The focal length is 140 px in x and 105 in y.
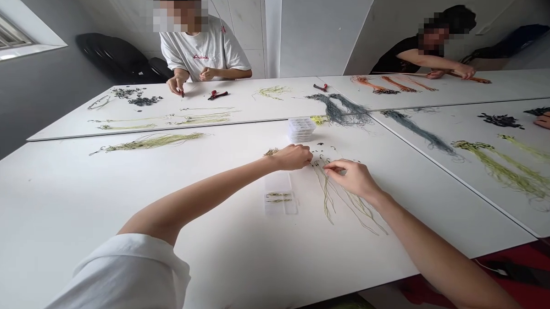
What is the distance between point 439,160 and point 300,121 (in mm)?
447

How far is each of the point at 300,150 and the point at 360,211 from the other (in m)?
0.223

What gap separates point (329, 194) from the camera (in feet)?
1.114

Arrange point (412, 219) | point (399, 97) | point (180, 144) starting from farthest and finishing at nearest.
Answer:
point (399, 97) → point (180, 144) → point (412, 219)

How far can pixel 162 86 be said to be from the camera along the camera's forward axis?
0.819m

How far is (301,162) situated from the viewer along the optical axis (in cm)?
33.1

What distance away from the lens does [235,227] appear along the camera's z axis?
0.270 meters

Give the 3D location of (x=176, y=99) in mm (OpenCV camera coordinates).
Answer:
(-451, -333, 689)

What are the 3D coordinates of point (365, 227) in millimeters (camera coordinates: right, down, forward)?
(183, 197, 283)

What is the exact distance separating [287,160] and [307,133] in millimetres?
170

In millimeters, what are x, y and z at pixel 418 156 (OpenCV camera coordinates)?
(445, 9, 436)

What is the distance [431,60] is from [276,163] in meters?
1.287

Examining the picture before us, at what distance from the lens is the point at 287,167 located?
31.1cm

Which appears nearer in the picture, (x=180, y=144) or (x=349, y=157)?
(x=349, y=157)

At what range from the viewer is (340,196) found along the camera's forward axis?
33.4 centimetres

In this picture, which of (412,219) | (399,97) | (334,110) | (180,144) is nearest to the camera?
(412,219)

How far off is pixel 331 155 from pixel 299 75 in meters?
0.935

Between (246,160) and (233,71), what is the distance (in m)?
0.786

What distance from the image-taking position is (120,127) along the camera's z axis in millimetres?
538

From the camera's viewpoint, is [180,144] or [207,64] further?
[207,64]

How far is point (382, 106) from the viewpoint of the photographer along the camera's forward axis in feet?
2.152

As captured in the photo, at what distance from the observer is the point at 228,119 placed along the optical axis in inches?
21.69

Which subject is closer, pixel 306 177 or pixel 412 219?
pixel 412 219
